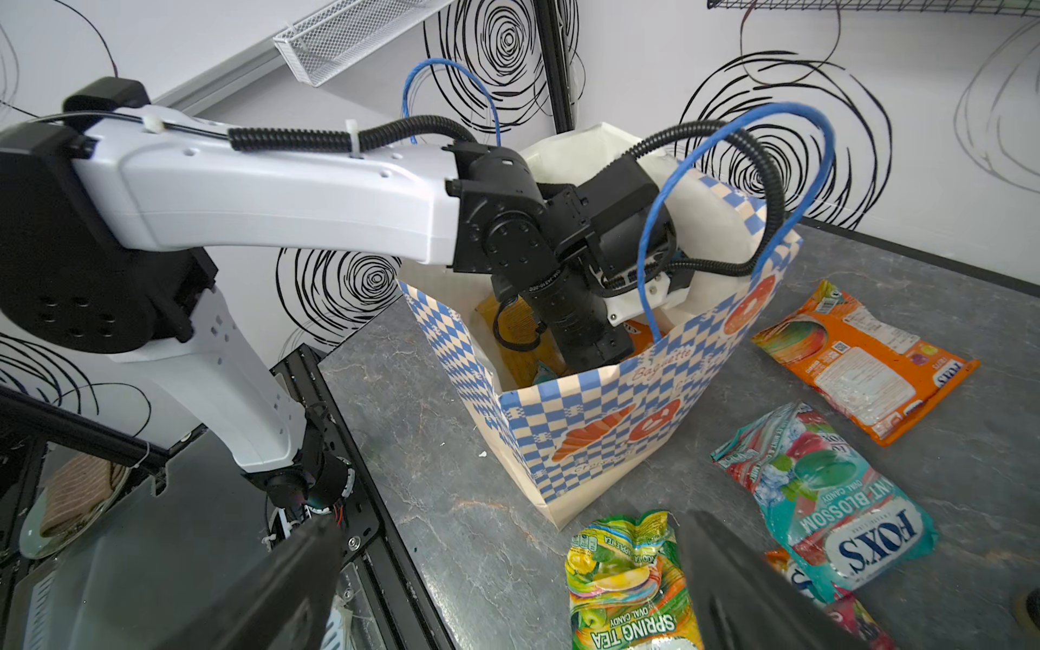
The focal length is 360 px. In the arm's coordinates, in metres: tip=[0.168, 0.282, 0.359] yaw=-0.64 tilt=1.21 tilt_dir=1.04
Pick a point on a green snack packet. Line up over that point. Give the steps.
Green snack packet: at (626, 580)
Going straight down, the gripper lands at: (600, 622)
Offset right in the image ≈ 0.027 m
Offset up in the image ≈ 0.027 m
Image right, in the arm's axes = (cos(yaw), sin(yaw)) = (cos(-0.64), sin(-0.64)) = (0.802, -0.597)
Image up, in the arm's axes = (-sin(yaw), cos(yaw)) = (0.597, 0.802)
Move = offset right · image right + offset up · image up = 0.027 · (0.802, -0.597) + 0.027 · (0.597, 0.802) = (0.038, 0.006) m
Goal = tip + move = (0.168, 0.282) + (0.038, 0.006) = (0.206, 0.288) m
Length of the move = √(0.038² + 0.006²) = 0.038 m
Lined up to begin with (within 0.02 m)? 0.038 ≥ 0.02, so no
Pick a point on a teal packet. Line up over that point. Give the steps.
Teal packet: at (846, 524)
Going straight down, the gripper lands at: (600, 622)
Offset right in the image ≈ 0.217 m
Offset up in the image ≈ 0.057 m
Image right, in the arm's axes = (cos(yaw), sin(yaw)) = (cos(-0.64), sin(-0.64)) = (0.802, -0.597)
Image up, in the arm's axes = (-sin(yaw), cos(yaw)) = (0.597, 0.802)
Move = offset right · image right + offset up · image up = 0.217 · (0.802, -0.597) + 0.057 · (0.597, 0.802) = (0.208, -0.084) m
Goal = tip + move = (0.168, 0.282) + (0.208, -0.084) = (0.376, 0.198) m
Length of the move = √(0.208² + (-0.084)²) = 0.224 m
Lined up to begin with (within 0.02 m)? 0.224 ≥ 0.02, so no
